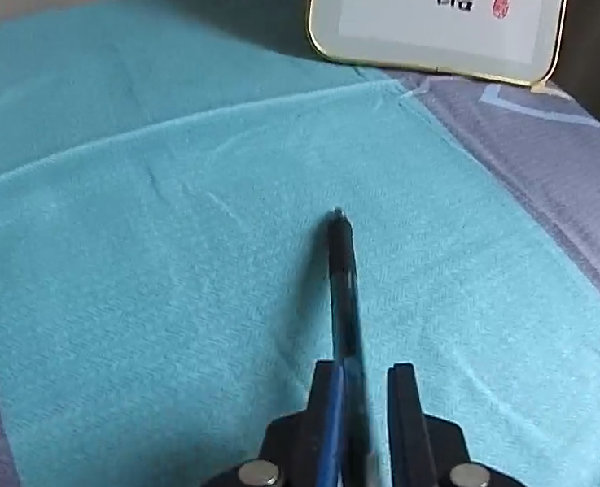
### Estimate how far the cloth-covered counter seen at (x=174, y=227) lies from the black pen seen at (x=346, y=315) in the physical scene.
A: 3.2 in
B: 1.6 in
A

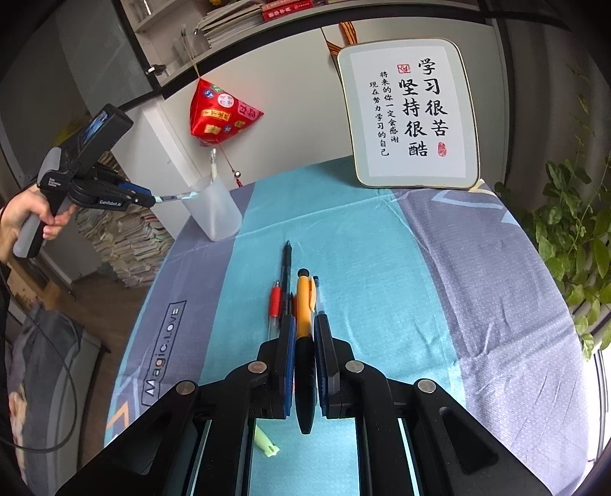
### Estimate how far the black pen seen at (x=286, y=263) lies from the red pen seen at (x=275, y=301) in the physical scene.
A: 1.1 in
B: 2.2 in
C: 4.3 in
B

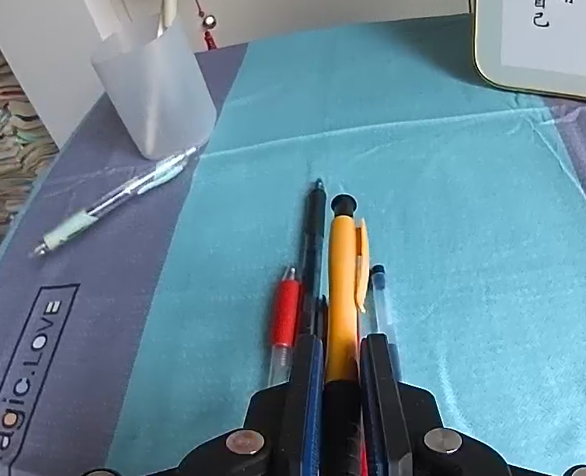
### Estimate how far the cloth-covered table seen at (x=498, y=238) lies from the cup seen at (x=157, y=90) in the physical scene.
A: 4.7 in
B: 9.6 in
B

